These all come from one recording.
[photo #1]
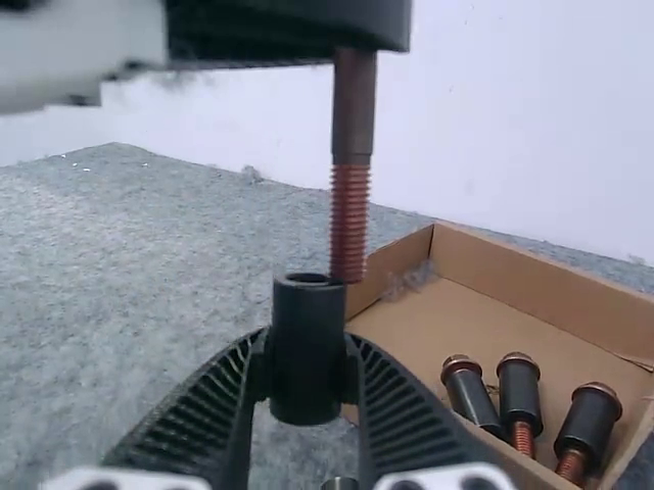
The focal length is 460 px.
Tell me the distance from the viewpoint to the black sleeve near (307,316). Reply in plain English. 112 mm from the camera.
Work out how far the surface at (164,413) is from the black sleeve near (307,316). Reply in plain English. Looks like 38 mm.
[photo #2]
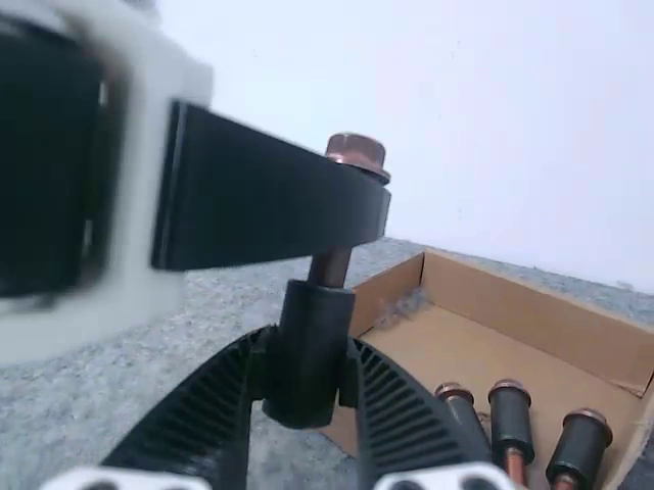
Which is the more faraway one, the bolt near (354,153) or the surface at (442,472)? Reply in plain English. The more distant is the bolt near (354,153).
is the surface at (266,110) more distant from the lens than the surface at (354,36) yes
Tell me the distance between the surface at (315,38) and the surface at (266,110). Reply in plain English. Looks like 107 mm.
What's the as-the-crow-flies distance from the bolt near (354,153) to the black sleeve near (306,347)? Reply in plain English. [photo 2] Best guess: 50 mm.
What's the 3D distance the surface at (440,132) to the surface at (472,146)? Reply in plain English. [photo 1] Straight line: 34 mm.
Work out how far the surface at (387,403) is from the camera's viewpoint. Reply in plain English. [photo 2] 96 mm or so.
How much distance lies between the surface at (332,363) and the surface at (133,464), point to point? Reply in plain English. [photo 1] Just about 52 mm.
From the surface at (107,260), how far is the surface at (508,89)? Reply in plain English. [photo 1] Somewhere around 376 mm.
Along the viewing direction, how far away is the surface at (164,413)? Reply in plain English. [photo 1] I'd estimate 91 mm.
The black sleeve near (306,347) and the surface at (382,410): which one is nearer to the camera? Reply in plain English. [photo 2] Should be the surface at (382,410).
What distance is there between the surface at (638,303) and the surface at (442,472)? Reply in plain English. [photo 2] roughly 418 mm
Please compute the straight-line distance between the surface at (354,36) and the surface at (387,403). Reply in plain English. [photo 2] I get 449 mm.
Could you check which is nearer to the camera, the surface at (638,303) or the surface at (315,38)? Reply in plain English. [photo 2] The surface at (638,303) sits closer.
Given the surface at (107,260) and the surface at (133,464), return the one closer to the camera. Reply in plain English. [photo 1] I'd say the surface at (133,464).
